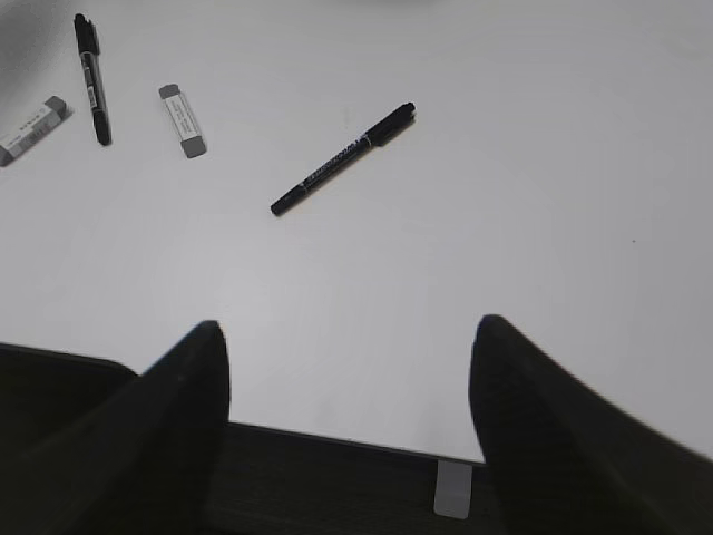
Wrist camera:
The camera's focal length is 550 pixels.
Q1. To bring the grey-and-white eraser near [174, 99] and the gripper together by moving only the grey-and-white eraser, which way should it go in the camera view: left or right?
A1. Right.

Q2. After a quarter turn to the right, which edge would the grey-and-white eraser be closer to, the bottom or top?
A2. Top.

